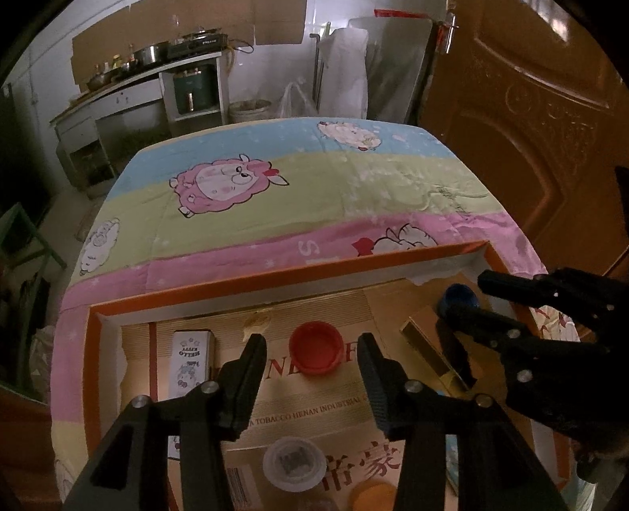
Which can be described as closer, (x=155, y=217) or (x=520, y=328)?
(x=520, y=328)

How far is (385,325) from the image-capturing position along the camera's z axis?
150 mm

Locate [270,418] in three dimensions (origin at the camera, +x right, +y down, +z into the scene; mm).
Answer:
(-24, 88, 110)

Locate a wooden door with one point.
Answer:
(536,137)

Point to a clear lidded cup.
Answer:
(294,464)

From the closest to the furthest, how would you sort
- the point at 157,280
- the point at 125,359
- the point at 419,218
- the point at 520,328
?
the point at 520,328 < the point at 125,359 < the point at 157,280 < the point at 419,218

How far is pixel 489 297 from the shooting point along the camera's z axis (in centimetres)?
16.1

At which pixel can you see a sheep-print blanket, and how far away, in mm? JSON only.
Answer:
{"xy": [276, 197], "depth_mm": 227}

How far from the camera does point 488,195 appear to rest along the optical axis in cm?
28.3

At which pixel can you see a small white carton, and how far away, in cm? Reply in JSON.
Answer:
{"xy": [191, 363], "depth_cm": 11.5}

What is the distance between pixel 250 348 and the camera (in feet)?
0.329

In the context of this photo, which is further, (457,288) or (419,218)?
(419,218)

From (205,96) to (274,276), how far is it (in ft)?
4.945

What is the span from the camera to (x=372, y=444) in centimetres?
10.2

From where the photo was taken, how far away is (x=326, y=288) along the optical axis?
0.514ft

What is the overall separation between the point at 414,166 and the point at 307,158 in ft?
0.470

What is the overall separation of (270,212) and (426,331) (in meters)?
0.159

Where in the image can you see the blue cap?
[458, 298]

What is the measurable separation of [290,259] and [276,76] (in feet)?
5.940

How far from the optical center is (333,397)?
0.120 metres

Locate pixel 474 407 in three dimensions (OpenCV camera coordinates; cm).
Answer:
(5.4, 4.9, 5.7)

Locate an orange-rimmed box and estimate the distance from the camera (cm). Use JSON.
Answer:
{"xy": [276, 277], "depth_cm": 13.6}
